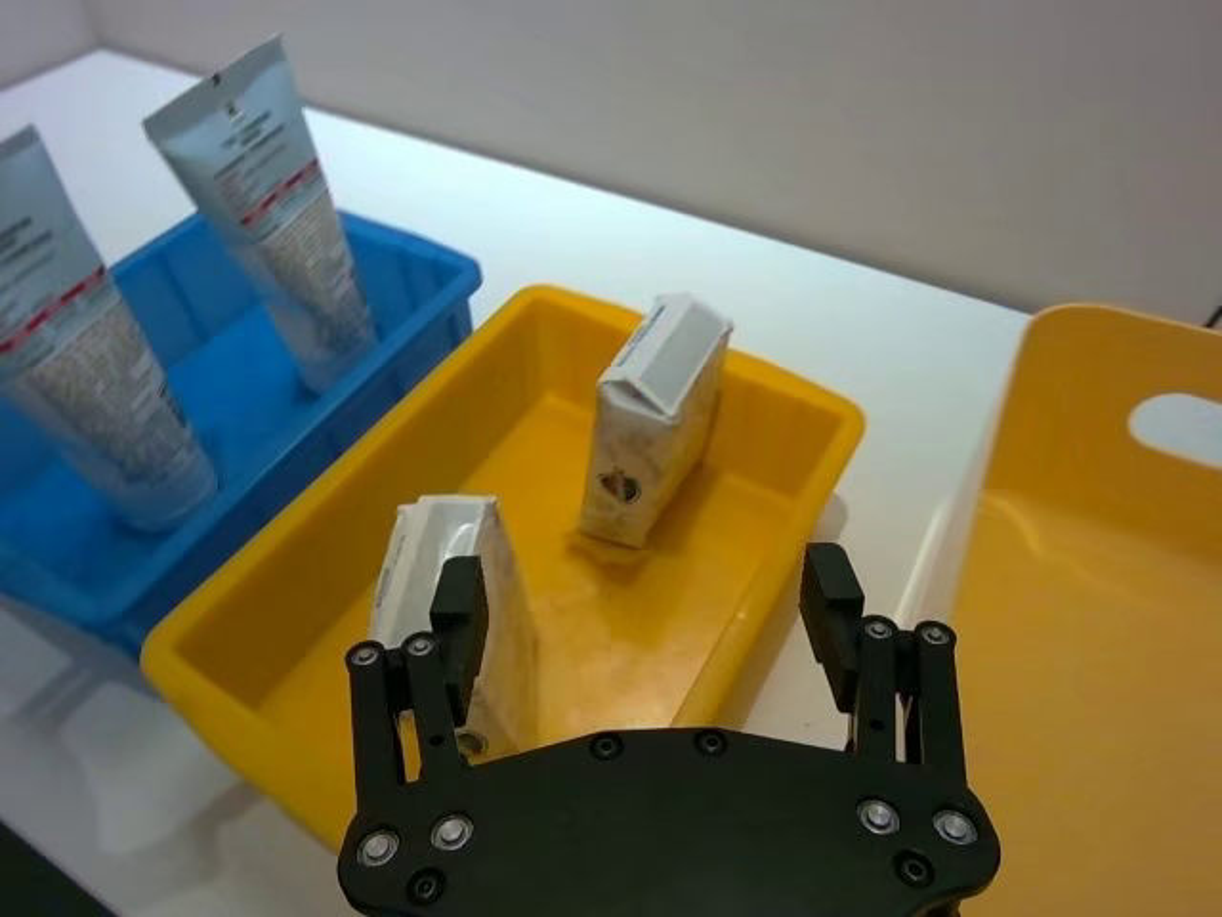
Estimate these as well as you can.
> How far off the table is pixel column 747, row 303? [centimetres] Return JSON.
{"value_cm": 0.0}
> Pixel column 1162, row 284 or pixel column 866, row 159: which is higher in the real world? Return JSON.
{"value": "pixel column 866, row 159"}
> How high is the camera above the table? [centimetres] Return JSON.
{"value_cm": 30.8}
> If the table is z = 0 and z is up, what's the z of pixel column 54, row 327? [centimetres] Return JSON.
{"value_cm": 12.1}
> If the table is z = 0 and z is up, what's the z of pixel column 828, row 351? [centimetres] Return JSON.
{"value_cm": 0.0}
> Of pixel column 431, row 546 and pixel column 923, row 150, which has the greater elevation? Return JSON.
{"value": "pixel column 431, row 546"}
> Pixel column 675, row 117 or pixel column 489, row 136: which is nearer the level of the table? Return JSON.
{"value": "pixel column 489, row 136"}
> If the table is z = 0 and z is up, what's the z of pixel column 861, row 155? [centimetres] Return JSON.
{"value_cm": 6.8}
